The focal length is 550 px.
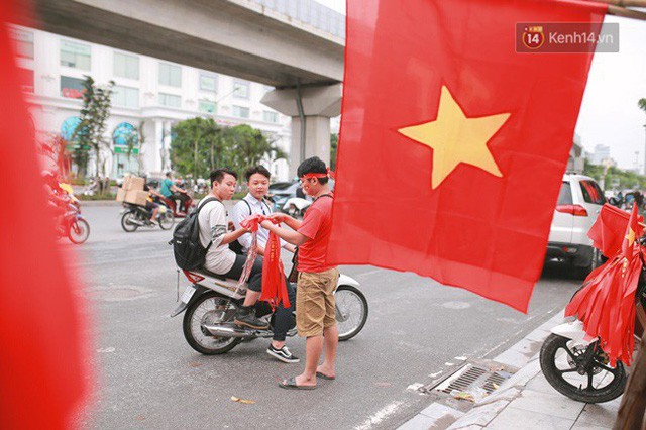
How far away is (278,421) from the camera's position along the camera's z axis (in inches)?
149

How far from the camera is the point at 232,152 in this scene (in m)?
44.5

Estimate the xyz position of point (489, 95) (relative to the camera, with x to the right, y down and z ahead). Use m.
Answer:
(0.67, -0.48, 2.22)

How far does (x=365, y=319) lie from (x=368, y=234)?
11.6 ft

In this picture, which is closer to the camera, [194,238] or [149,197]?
[194,238]

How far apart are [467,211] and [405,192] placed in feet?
0.89

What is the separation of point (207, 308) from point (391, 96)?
3381 millimetres

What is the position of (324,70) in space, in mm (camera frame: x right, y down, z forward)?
(64, -6163, 23547)

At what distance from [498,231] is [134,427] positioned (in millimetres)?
2742

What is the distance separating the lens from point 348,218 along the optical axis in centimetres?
239

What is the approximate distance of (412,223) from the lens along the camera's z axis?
236 cm

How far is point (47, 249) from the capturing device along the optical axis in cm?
105

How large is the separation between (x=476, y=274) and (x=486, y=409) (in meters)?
2.04

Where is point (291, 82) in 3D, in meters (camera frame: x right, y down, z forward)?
(-1.52, -6.36, 26.50)

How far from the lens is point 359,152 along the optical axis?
7.68 feet

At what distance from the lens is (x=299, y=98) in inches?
1055

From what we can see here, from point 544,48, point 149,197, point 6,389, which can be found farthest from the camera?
point 149,197

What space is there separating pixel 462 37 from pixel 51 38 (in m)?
1.57

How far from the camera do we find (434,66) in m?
2.27

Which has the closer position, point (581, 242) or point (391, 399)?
point (391, 399)

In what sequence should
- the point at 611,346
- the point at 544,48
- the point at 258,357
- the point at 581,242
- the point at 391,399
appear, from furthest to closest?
the point at 581,242, the point at 258,357, the point at 391,399, the point at 611,346, the point at 544,48

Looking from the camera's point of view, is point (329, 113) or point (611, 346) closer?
point (611, 346)

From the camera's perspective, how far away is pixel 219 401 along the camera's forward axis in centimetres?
411
